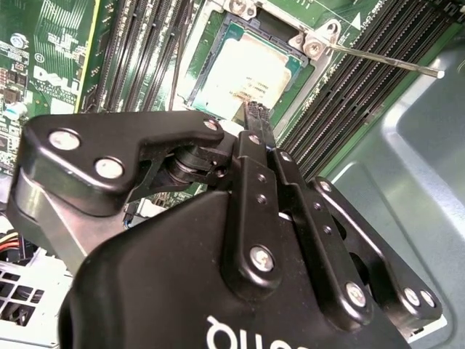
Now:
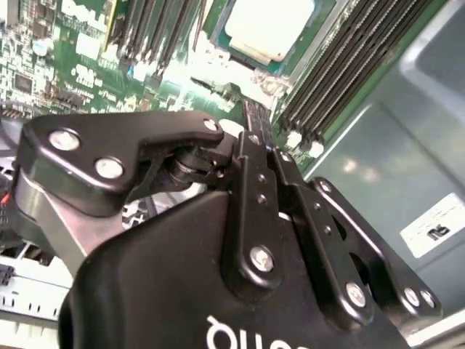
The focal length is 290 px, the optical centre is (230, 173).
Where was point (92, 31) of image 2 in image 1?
[66, 95]
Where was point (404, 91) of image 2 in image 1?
[384, 156]
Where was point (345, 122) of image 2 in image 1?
[328, 176]
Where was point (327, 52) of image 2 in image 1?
[307, 114]
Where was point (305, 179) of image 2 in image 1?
hidden
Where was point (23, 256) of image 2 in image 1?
[0, 316]
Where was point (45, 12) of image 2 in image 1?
[16, 78]
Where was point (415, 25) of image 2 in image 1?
[396, 89]
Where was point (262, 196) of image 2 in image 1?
on the gripper
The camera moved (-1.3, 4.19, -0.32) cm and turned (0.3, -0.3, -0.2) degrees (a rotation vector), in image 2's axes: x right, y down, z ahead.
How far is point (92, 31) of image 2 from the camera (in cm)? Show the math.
Same point in image 1: (66, 95)
Lens distortion: small
With the camera's turn undone = (66, 95) rotated by (-0.3, 0.3, 0.2) degrees = (68, 96)
Shift in y = 96 - 31 = 65 px
Pixels from centre = 96 - 173 = -77 px
Depth = (focal length * move down - pixels from centre * move ahead) / shift = (290 * 4.19 - (-77) * (-0.32)) / 65 = (1215.1 - 24.64) / 65 = 1190.46 / 65 = 18.3 cm
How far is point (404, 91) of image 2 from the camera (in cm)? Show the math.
Same point in image 1: (384, 156)
Lens distortion: small
With the camera's turn undone = (384, 156) rotated by (-0.3, 0.3, 0.2) degrees = (386, 158)
Shift in y = 158 - 91 = 67 px
Pixels from centre = 158 - 173 = -15 px
Depth = (focal length * move down - pixels from centre * move ahead) / shift = (290 * 4.19 - (-15) * (-0.32)) / 67 = (1215.1 - 4.8) / 67 = 1210.3 / 67 = 18.1 cm
